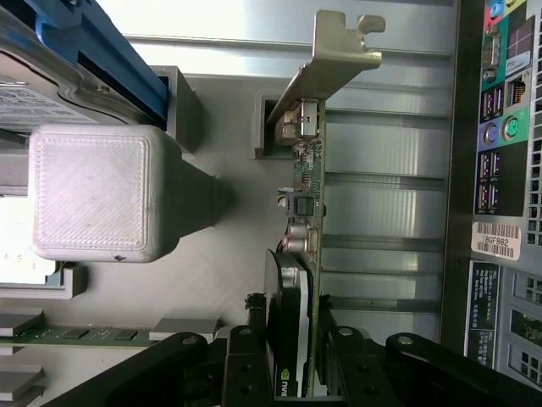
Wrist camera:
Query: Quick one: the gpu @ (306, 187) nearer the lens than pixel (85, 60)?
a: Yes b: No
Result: b
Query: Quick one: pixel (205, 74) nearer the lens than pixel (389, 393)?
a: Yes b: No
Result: b
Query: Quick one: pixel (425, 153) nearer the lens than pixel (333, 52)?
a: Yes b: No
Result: b
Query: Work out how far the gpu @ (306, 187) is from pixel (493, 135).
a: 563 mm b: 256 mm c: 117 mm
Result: c
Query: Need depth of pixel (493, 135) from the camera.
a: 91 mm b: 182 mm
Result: b
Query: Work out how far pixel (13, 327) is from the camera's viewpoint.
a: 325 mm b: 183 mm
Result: b
